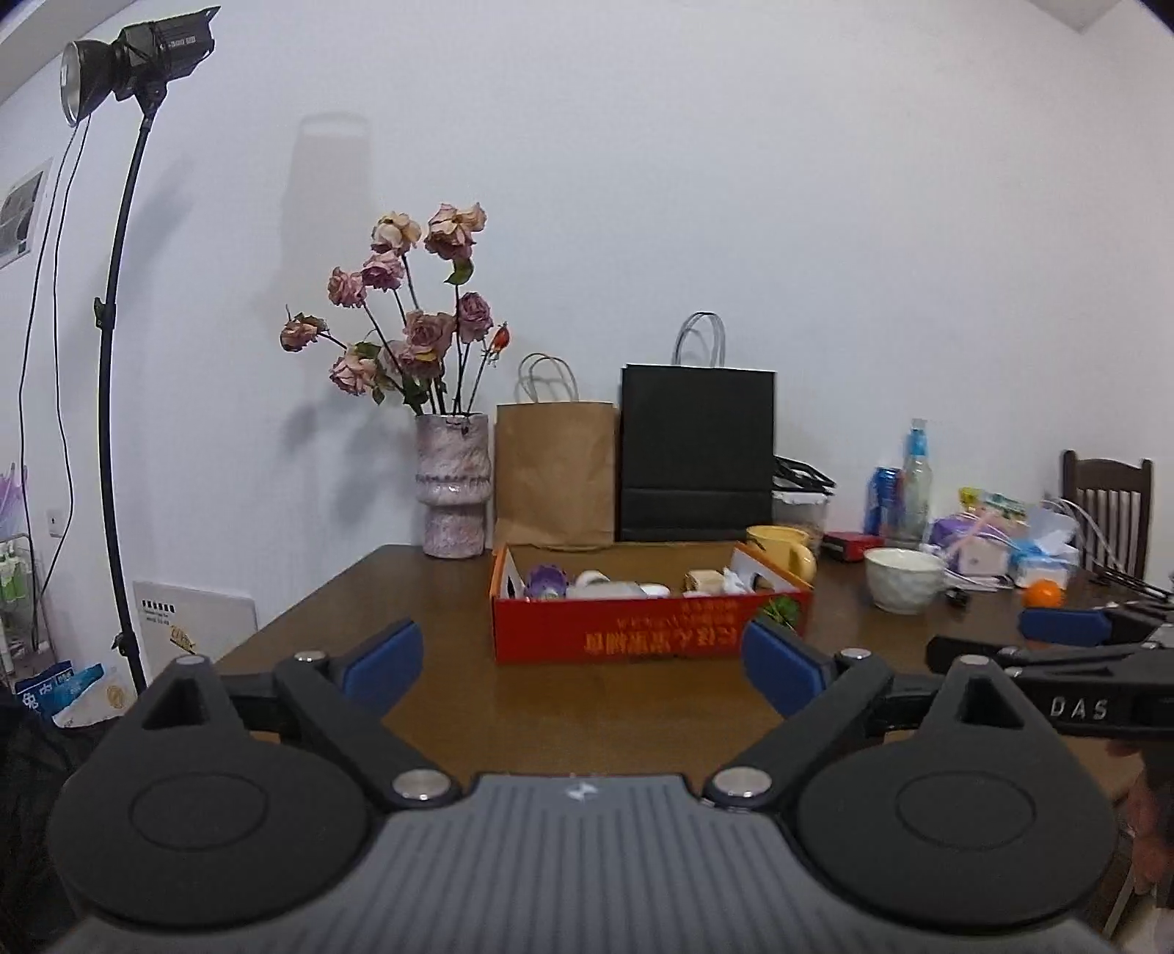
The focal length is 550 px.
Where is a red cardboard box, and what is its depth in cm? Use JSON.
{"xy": [532, 630], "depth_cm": 50.6}
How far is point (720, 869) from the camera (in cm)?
4.5
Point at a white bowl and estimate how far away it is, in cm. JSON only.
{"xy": [907, 581], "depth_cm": 61.0}
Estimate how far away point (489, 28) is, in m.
0.865
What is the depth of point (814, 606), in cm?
67.9
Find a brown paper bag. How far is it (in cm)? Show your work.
Position in the image: (552, 448)
Edge pixels: (494, 450), (614, 452)
Size in pixels = √((614 − 494)² + (452 − 450)²) = 120 px
Physical size ≈ 21.1 cm
Distance from the camera = focal length × physical size / size in pixels = 550 × 21.1 / 120 = 96.7 cm
